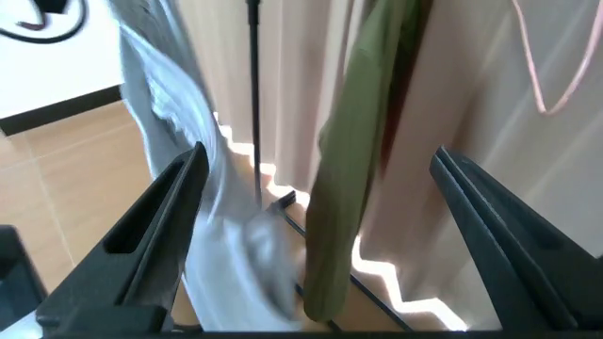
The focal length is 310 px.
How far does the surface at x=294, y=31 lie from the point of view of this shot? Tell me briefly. From the lens, the surface at x=294, y=31 is about 73.9 cm away.
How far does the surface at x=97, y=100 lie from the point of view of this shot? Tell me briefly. From the lens, the surface at x=97, y=100 is about 175.1 cm away.
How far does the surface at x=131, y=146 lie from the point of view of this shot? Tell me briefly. From the lens, the surface at x=131, y=146 is about 147.7 cm away.
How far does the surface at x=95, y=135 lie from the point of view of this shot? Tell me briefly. From the lens, the surface at x=95, y=135 is about 154.5 cm away.
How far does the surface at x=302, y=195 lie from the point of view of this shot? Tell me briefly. From the lens, the surface at x=302, y=195 is about 115.3 cm away.
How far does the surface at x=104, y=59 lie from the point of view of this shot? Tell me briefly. From the lens, the surface at x=104, y=59 is about 169.3 cm away.
